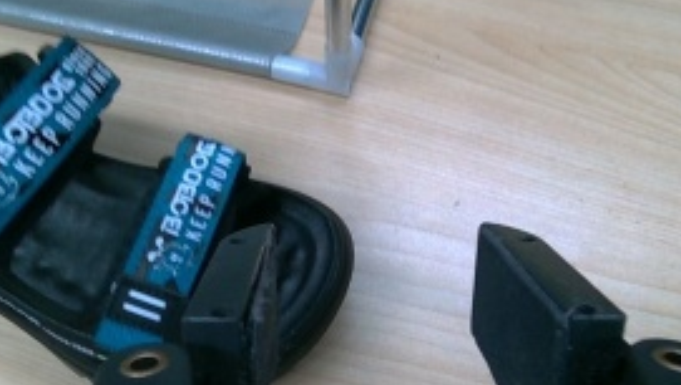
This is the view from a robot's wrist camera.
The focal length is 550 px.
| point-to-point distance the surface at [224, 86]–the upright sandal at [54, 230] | 9.9 centimetres |
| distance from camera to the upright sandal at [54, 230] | 18.9 centimetres |
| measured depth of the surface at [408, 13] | 26.8 centimetres |
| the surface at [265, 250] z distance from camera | 9.8 centimetres |
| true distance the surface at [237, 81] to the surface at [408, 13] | 8.8 centimetres |
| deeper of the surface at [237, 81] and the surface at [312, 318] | The surface at [237, 81] |
